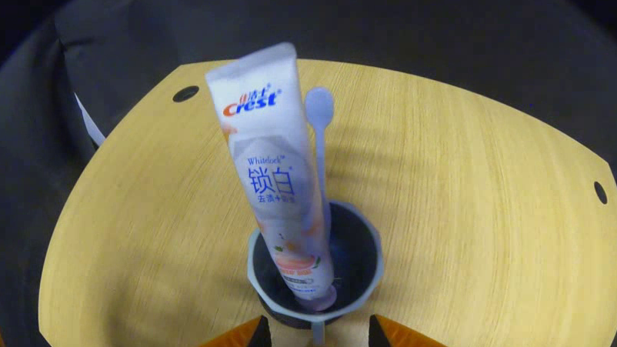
I wonder if the wooden table at <475, 238> is further away from the camera than the pale blue cup at <263, 282>. Answer in JSON. Answer: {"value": true}
The wooden table at <475, 238> is how far from the pale blue cup at <263, 282>, in mm? No need to be exact. Answer in JSON. Answer: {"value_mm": 208}
Distance of the spot at pixel <180, 305> from the lens, in mm? No need to be exact. Answer in JSON. Answer: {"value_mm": 182}
How much is the distance from the spot at pixel <180, 305> to the spot at pixel <436, 64>, in mm? No need to be exact. Answer in JSON. Answer: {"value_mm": 493}
Depth reading at the spot at pixel <436, 241>, in mm? No need to be exact. Answer in JSON. Answer: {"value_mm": 202}
Please compute the straight-line distance between the spot at pixel <355, 232> and the spot at pixel <340, 172>. (Unit: mm) No need to be exact. Answer in JSON. Answer: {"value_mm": 125}
How far into the scene is the spot at pixel <436, 64>, counting from the camera, in mm? No need to be exact. Answer in JSON. Answer: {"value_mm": 319}
Would the spot at pixel <397, 100> be more than 200mm from the camera in this shot? Answer in JSON. Answer: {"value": true}
